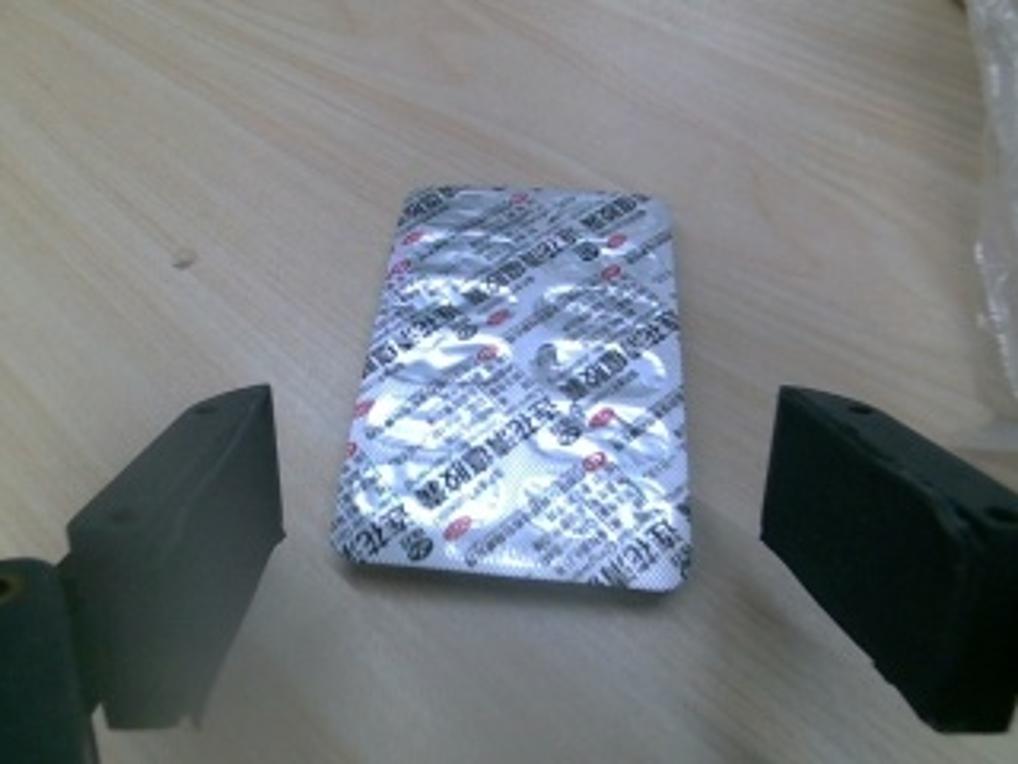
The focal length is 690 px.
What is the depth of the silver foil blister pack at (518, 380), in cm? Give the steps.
True size ≈ 5.7 cm
Edges: (367, 366), (680, 396)
Apparent size = √((680 - 367)² + (396 - 366)²) = 314 px
Depth = focal length × true size / apparent size = 690 × 5.7 / 314 = 12.5 cm
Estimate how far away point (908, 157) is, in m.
0.16
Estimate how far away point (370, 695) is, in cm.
10.6
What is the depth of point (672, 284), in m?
0.14
